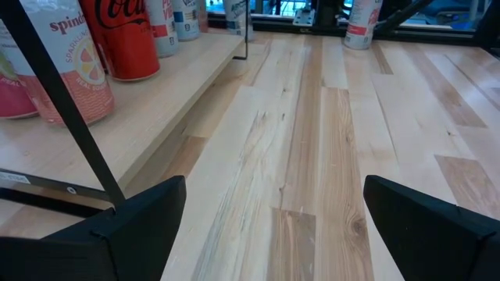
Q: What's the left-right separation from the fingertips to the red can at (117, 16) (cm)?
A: Close to 16.2 centimeters left.
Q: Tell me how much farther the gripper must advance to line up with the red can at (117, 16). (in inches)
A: 8.5 inches forward.
